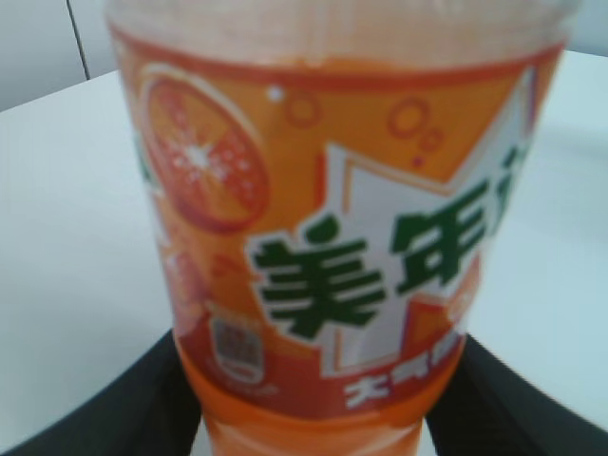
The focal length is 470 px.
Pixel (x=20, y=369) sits 200 millimeters from the camera.
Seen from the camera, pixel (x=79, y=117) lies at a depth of 399 millimeters.
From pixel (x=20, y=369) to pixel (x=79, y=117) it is 257 millimeters.
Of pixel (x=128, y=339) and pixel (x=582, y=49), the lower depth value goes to pixel (x=128, y=339).
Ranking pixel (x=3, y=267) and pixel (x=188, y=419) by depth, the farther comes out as pixel (x=3, y=267).
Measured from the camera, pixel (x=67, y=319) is 221 millimeters away.
